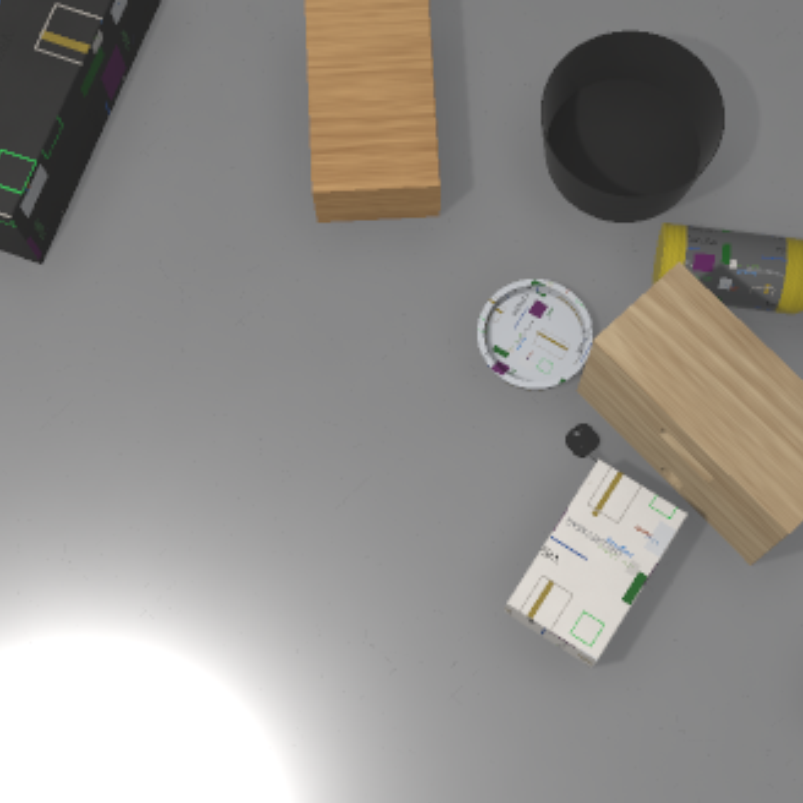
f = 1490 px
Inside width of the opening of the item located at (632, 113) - 12.5 cm
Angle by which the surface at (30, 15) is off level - 0°
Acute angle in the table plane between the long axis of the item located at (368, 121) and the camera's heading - 1°
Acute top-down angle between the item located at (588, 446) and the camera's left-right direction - 51°
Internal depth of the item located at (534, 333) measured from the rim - 1.0 cm
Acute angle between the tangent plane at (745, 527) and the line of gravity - 0°
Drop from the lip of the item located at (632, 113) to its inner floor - 5.5 cm
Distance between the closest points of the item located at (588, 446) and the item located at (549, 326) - 3.0 cm
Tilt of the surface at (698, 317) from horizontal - 0°
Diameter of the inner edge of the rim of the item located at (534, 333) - 7.1 cm
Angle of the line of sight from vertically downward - 16°
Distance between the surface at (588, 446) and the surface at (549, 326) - 9.1 cm
